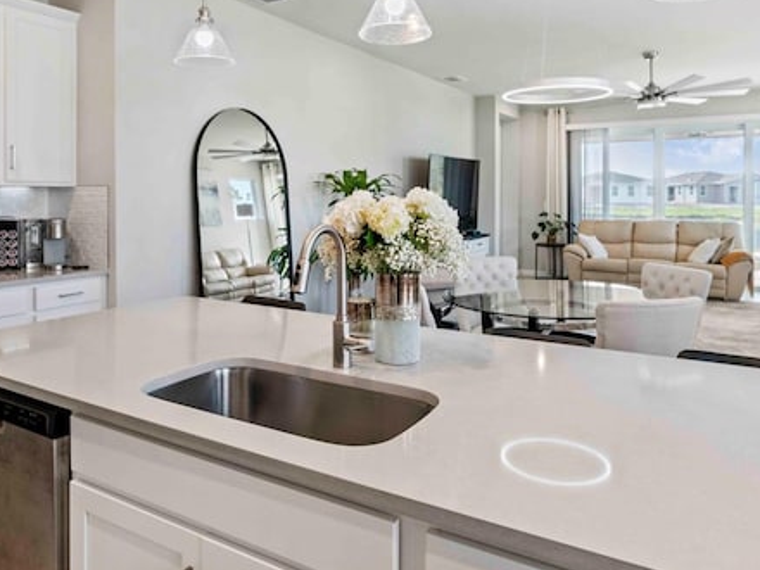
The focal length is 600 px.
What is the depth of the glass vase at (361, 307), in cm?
172.4
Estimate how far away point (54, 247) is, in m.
3.787
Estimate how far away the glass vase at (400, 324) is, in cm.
160.4
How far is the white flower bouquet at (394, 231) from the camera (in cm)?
158.1
